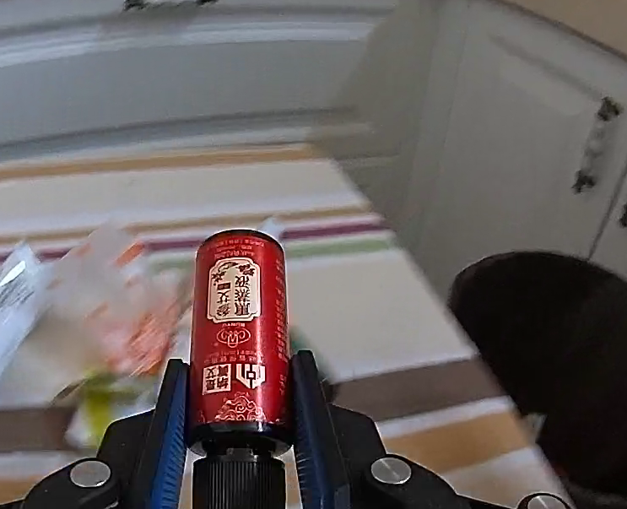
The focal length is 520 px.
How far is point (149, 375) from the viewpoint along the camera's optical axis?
22.5 cm

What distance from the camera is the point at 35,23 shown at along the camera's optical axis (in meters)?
0.530

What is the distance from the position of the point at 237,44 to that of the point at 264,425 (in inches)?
25.75

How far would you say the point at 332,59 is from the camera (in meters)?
0.734

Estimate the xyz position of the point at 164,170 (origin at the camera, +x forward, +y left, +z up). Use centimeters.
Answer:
(38.6, 11.4, 6.6)

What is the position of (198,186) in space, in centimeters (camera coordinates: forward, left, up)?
(37.1, 8.4, 5.0)

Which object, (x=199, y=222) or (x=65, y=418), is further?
(x=199, y=222)

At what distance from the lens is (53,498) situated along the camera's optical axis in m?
0.064

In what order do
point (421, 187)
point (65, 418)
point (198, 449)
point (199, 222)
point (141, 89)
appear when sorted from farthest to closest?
point (421, 187)
point (141, 89)
point (199, 222)
point (65, 418)
point (198, 449)

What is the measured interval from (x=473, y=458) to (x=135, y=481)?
0.182m

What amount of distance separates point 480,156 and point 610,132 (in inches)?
9.70

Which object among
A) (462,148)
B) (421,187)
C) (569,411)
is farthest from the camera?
(421,187)

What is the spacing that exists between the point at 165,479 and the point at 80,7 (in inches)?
24.91

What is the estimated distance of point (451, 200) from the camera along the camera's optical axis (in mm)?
824

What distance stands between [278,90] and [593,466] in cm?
63.7

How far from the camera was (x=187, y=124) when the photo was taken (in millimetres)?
709

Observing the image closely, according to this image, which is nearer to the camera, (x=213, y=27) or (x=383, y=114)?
(x=213, y=27)

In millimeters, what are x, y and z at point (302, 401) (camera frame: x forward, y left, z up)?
(100, 2, -29)

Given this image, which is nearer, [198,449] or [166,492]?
[166,492]

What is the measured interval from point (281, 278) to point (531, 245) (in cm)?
62.9

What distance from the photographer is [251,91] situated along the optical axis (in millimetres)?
717

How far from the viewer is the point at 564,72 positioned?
55.6 centimetres

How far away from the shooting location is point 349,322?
27.7 centimetres
